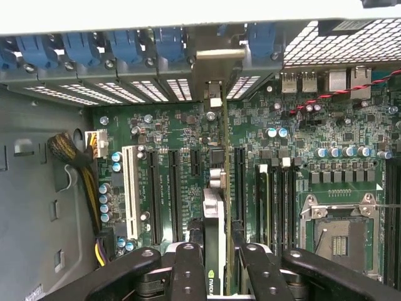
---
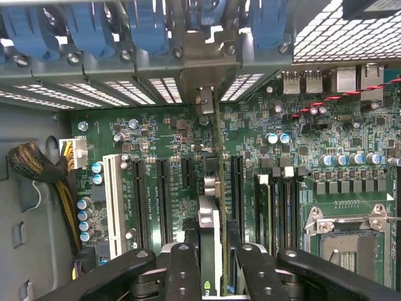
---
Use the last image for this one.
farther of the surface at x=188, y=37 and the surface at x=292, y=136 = surface at x=292, y=136
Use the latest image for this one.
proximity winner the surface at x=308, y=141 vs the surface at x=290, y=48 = surface at x=290, y=48
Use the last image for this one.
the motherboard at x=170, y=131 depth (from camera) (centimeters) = 20.6
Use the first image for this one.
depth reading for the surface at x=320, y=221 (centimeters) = 23.3
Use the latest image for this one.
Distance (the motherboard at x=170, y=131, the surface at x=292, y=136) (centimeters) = 10.3
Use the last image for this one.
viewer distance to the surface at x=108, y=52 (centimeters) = 8.9
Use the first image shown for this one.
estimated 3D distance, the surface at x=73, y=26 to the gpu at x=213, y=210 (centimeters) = 10.4
